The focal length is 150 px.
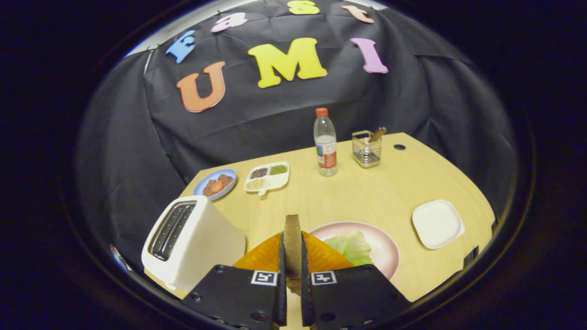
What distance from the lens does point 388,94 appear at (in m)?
0.64

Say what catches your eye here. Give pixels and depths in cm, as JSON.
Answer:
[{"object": "bread slice", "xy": [292, 233], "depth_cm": 12.7}, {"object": "toaster", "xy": [190, 240], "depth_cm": 13.2}, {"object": "pink plate", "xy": [387, 250], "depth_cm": 19.5}]

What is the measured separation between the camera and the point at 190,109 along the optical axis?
608mm

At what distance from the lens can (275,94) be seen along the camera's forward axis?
2.156 ft

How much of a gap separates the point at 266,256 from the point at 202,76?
37.19 inches

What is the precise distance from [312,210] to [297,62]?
775 mm

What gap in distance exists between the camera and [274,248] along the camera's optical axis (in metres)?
0.10

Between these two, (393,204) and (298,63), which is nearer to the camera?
(393,204)

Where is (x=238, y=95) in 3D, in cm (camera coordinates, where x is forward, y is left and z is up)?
(63.1, 30.5, 43.3)

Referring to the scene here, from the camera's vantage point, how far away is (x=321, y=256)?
91 millimetres

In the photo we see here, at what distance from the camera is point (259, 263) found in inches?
3.12

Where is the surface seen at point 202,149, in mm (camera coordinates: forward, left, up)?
(736, 563, 128)

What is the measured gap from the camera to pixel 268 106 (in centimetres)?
68.3

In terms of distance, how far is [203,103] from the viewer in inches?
24.12

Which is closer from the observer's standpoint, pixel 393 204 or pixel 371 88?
pixel 393 204

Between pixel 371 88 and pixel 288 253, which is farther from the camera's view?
pixel 371 88

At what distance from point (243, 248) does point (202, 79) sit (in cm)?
91.5

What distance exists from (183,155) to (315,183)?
839 millimetres
